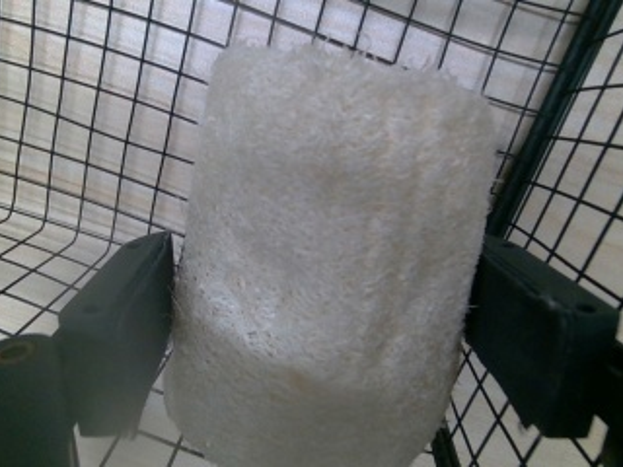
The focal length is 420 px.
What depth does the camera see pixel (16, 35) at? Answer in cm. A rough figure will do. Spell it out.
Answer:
thirteen centimetres
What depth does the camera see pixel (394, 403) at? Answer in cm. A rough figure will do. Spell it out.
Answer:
eight centimetres
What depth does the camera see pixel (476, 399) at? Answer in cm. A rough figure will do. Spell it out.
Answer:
sixteen centimetres
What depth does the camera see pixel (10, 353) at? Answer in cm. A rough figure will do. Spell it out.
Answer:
six centimetres
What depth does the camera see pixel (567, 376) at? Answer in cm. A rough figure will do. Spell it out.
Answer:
seven centimetres
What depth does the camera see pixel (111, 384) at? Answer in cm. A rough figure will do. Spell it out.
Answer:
seven centimetres
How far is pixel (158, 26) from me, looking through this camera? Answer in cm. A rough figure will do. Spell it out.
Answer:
thirteen centimetres
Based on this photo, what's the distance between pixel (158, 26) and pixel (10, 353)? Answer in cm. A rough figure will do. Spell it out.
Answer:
eleven centimetres
